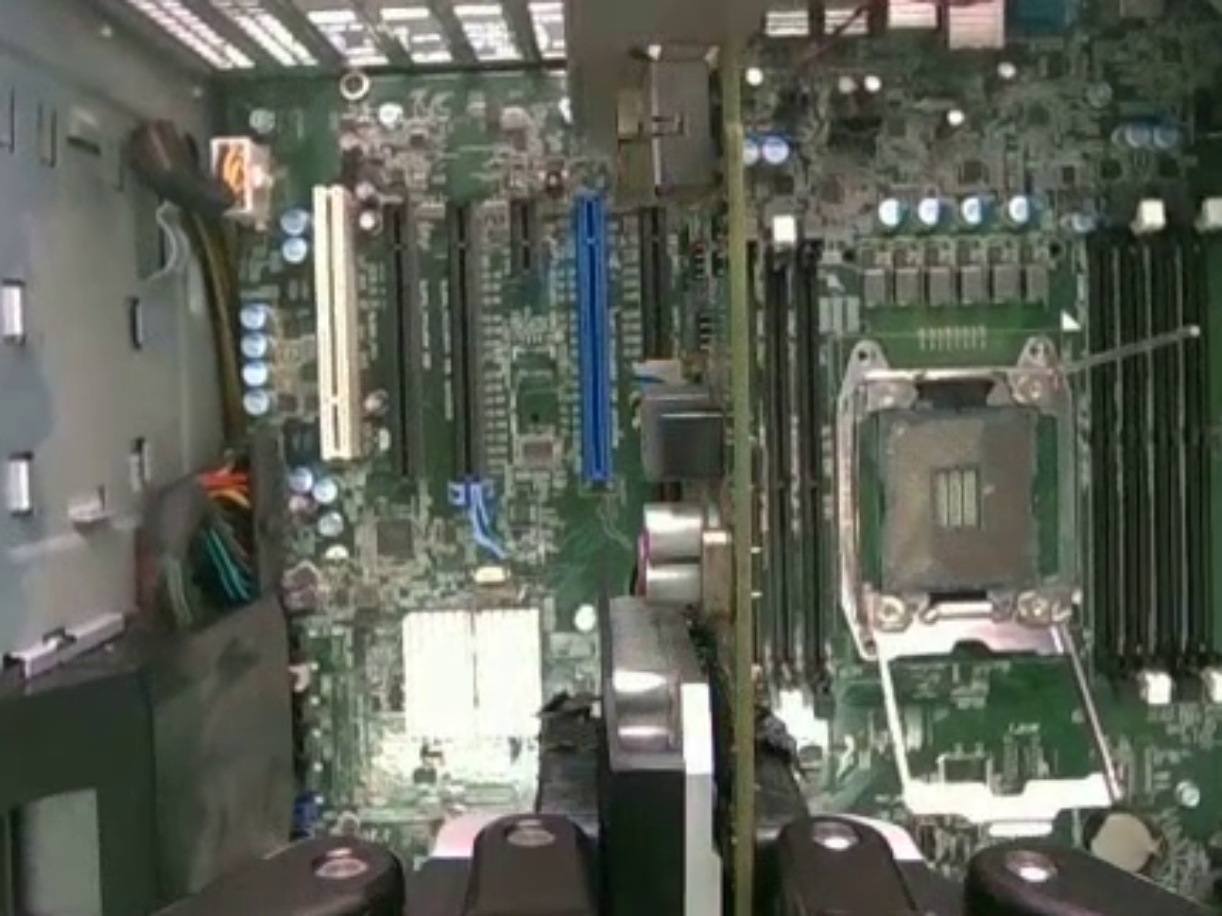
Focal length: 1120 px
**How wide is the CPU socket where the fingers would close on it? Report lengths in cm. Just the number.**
7.6

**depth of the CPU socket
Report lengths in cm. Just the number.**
35.8

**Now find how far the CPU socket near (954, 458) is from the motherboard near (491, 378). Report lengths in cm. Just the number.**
15.1

